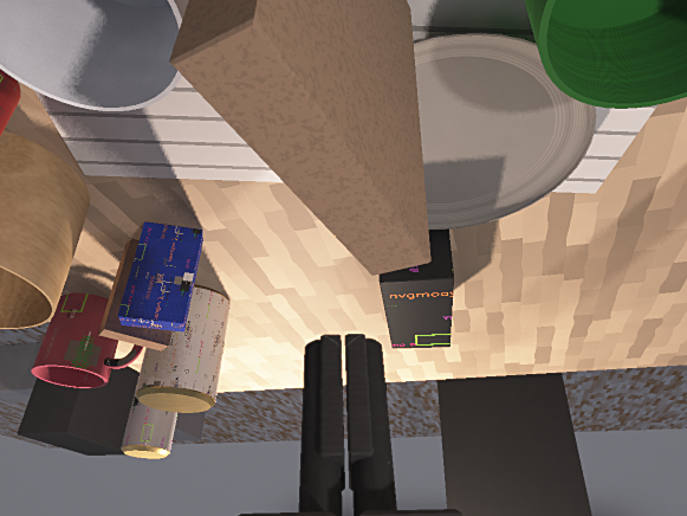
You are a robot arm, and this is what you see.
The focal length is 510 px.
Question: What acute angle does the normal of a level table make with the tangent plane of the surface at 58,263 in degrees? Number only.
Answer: 1

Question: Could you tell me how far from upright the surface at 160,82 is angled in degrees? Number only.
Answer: 0

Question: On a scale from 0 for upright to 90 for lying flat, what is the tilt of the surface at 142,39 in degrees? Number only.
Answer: 1

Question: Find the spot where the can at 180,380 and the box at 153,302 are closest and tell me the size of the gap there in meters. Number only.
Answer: 0.082

